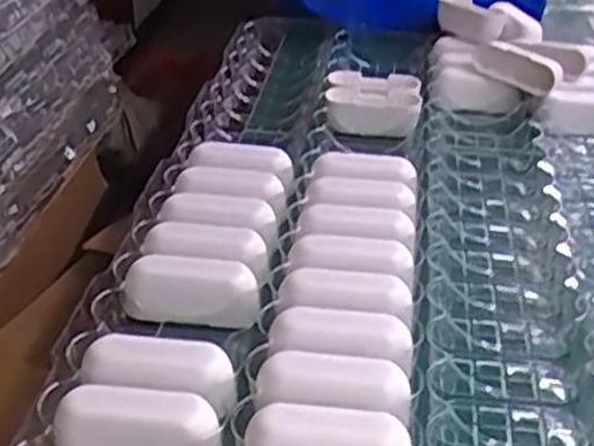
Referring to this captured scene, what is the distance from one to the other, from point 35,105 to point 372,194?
730 millimetres

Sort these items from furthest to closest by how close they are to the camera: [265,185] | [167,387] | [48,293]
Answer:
1. [48,293]
2. [265,185]
3. [167,387]

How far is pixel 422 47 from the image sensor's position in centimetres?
69.0

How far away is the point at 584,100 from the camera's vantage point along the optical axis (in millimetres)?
612

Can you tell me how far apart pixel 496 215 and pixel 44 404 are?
0.933ft

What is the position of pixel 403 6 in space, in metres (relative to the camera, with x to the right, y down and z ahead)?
(0.096, -0.195, 0.758)

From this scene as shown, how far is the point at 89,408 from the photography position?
1.082 ft

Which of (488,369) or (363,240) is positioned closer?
(488,369)

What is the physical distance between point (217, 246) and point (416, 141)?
0.649 feet

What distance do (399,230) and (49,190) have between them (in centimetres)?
74.5

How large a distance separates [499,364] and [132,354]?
0.539 ft

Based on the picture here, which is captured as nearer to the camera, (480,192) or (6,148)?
(480,192)

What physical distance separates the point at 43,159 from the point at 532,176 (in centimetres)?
73.8

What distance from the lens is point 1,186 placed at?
3.310ft

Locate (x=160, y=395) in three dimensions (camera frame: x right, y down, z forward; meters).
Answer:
(-0.054, 0.068, 0.335)

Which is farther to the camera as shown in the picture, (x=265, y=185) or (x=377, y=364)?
(x=265, y=185)

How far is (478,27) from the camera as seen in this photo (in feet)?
2.192

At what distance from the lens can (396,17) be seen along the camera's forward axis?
2.465 feet

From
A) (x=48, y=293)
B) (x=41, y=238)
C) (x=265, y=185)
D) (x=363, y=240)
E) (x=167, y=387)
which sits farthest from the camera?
(x=41, y=238)

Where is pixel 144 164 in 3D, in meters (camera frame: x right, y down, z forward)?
(-0.285, -0.108, 1.591)

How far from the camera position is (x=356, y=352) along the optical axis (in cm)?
35.8

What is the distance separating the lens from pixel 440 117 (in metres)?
0.575

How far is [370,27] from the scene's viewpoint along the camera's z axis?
762mm
